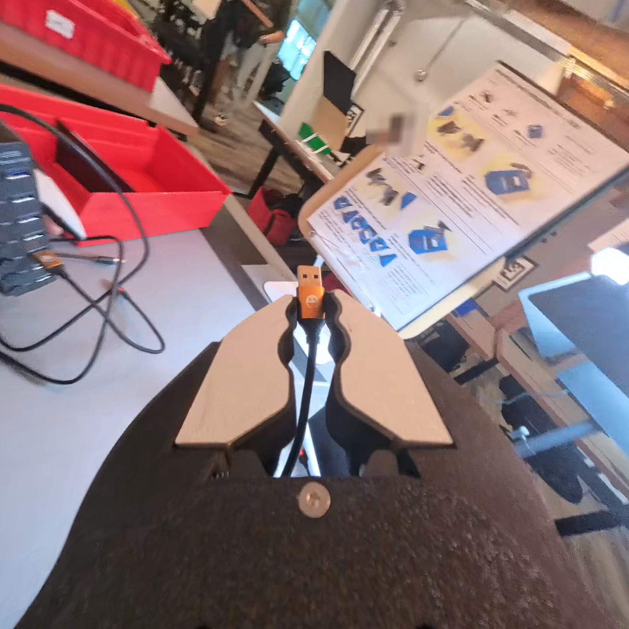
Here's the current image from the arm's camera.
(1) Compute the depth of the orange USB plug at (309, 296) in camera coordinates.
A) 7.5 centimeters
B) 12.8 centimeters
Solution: B
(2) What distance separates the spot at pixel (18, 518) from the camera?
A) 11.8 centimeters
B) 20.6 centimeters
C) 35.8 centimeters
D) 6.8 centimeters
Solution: B
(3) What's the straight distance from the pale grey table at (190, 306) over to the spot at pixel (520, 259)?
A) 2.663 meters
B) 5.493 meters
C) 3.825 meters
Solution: A
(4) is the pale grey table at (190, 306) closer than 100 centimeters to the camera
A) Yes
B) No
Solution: A
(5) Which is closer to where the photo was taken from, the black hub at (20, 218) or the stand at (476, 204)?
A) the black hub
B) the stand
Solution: A
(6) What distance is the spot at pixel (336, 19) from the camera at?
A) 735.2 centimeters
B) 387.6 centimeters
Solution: B
